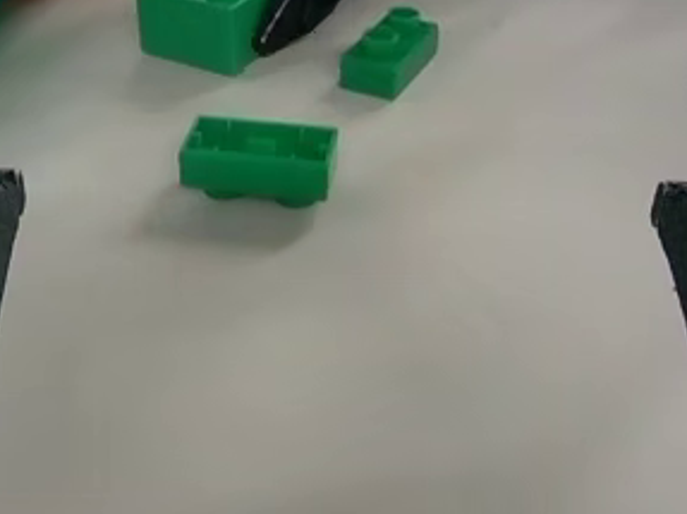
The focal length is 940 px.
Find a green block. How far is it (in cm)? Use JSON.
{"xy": [230, 156], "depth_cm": 20.6}
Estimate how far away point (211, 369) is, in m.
0.167
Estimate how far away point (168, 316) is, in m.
0.180
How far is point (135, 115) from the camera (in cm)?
24.6
